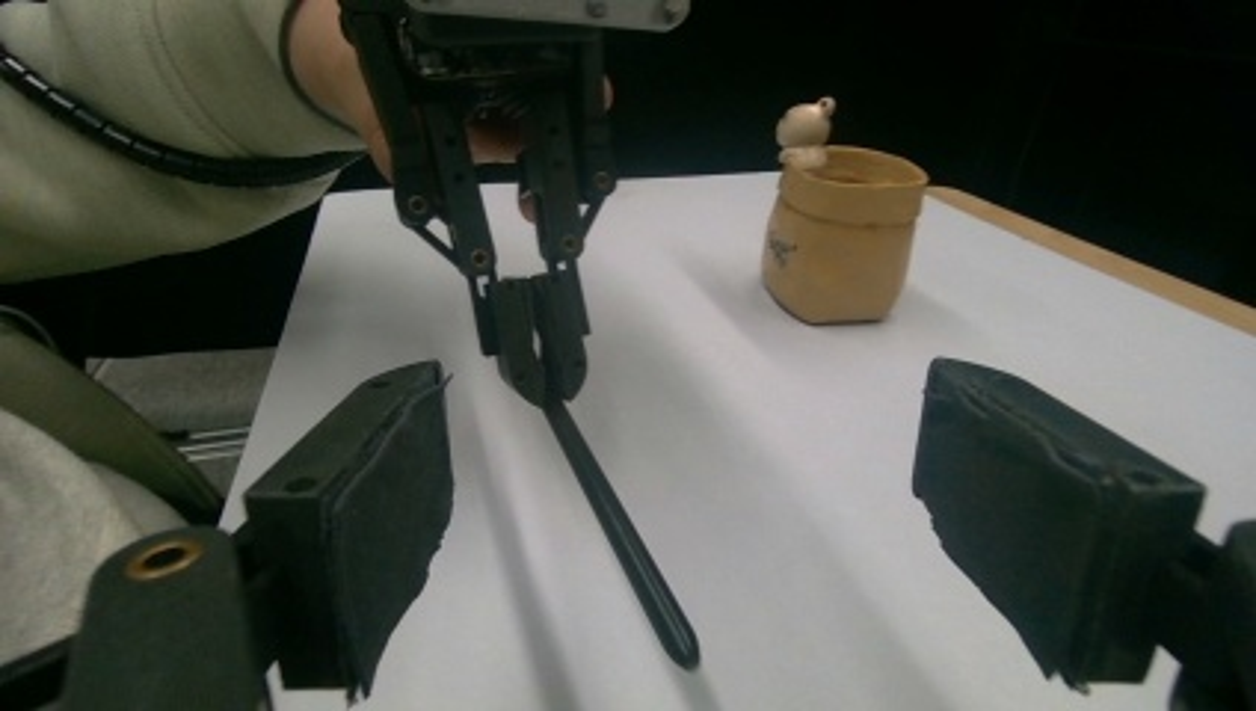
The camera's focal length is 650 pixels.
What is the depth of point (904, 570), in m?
0.203
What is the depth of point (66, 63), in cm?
25.5
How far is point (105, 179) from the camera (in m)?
0.284
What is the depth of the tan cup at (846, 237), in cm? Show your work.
Real size: about 7.0 cm
Endpoints: (772, 221), (908, 251)
Size in the image = sqrt((908 - 772)^2 + (251 - 221)^2) = 139 px
Depth = focal length * real size / size in the image = 650 * 7.0 / 139 = 32.7 cm
